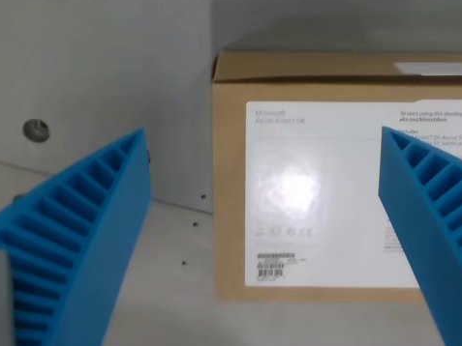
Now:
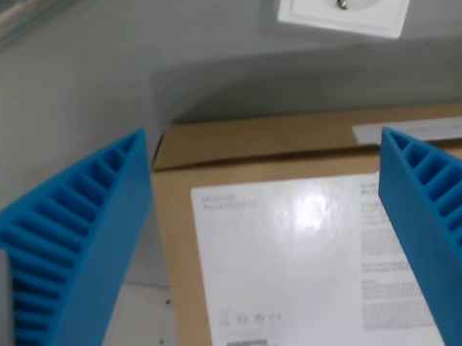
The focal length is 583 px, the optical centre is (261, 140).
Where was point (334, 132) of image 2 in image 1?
[378, 65]
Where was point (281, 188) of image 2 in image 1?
[328, 109]
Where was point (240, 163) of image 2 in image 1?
[294, 82]
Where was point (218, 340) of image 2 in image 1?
[250, 250]
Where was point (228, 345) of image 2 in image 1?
[258, 256]
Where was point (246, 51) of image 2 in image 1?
out of view
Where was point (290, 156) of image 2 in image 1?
[340, 79]
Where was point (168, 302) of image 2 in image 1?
[196, 223]
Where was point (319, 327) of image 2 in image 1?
[344, 245]
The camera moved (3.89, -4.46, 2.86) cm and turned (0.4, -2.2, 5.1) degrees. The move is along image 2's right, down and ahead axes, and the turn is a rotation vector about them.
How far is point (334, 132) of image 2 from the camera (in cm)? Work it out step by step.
In image 1: (378, 65)
Lens distortion: small
Without the rotation = (378, 65) rotated by (-0.4, 2.2, -5.1) degrees = (394, 57)
Disparity in y = 57 - 132 = -75 px
Pixels from centre = 57 - 140 = -83 px
Depth = (focal length * move down - pixels from centre * move ahead) / disparity = (583 * (-4.46) - (-83) * 2.86) / (-75) = (-2600.18 - (-237.38)) / (-75) = -2362.8 / (-75) = 31.5 cm
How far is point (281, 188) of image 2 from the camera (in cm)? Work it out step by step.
In image 1: (328, 109)
Lens distortion: small
Without the rotation = (328, 109) rotated by (-0.4, 2.2, -5.1) degrees = (348, 106)
Disparity in y = 106 - 188 = -82 px
Pixels from centre = 106 - 140 = -34 px
Depth = (focal length * move down - pixels from centre * move ahead) / disparity = (583 * (-4.46) - (-34) * 2.86) / (-82) = (-2600.18 - (-97.24)) / (-82) = -2502.94 / (-82) = 30.5 cm
